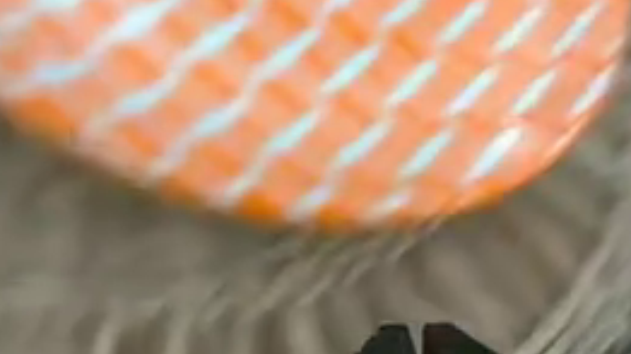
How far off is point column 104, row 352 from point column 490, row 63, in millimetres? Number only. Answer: 126
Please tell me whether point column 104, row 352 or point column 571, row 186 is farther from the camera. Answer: point column 571, row 186
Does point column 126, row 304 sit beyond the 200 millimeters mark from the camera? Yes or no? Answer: no
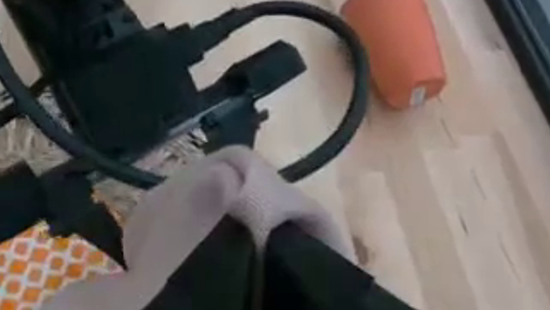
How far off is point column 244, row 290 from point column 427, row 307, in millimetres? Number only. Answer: 409
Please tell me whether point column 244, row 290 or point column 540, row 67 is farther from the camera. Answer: point column 540, row 67
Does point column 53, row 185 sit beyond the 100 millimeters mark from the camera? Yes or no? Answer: yes
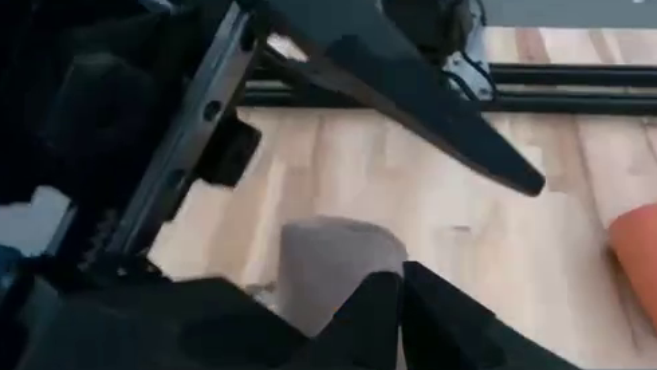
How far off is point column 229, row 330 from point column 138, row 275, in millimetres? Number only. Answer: 32
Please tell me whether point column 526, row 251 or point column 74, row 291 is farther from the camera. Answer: point column 526, row 251
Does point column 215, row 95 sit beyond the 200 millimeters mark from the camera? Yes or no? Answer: no
